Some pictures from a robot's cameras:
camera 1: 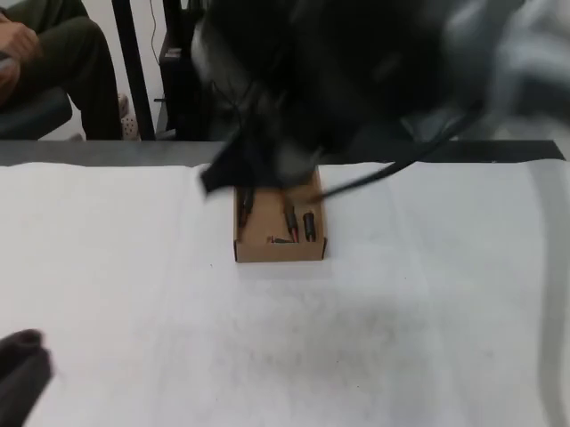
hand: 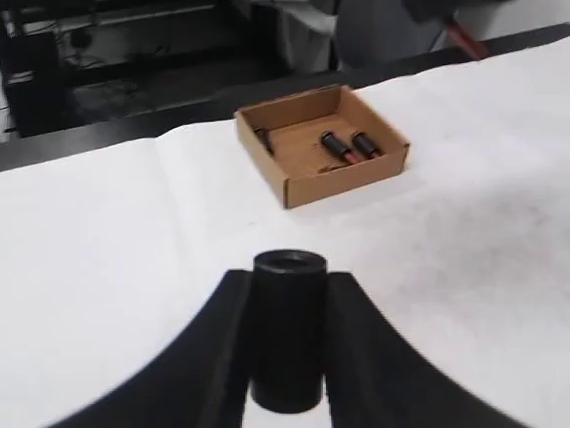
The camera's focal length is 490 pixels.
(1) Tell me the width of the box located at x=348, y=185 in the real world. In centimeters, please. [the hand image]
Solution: 16.4 cm
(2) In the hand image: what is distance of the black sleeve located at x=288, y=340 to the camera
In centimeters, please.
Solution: 10.7 cm
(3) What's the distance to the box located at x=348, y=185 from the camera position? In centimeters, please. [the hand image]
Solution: 53.8 cm
